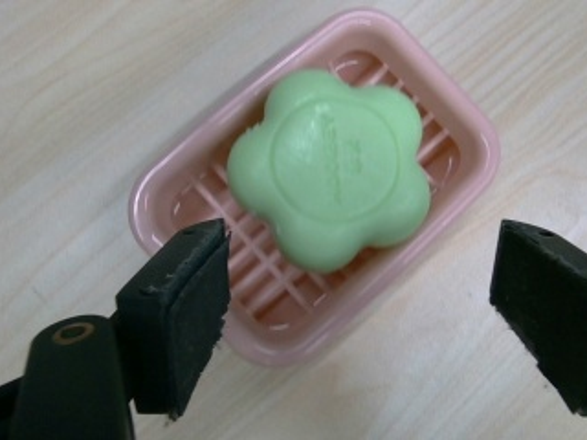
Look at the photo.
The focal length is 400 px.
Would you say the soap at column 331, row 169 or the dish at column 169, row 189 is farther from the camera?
The dish.

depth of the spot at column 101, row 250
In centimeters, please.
Around 16.8 centimeters.

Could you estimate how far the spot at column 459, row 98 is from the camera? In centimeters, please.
Around 14.3 centimeters.

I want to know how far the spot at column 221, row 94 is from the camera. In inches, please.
The camera is 6.9 inches from the spot at column 221, row 94.

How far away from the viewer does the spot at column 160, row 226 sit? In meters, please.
It's 0.141 meters away.

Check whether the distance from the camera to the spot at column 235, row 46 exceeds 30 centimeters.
No.

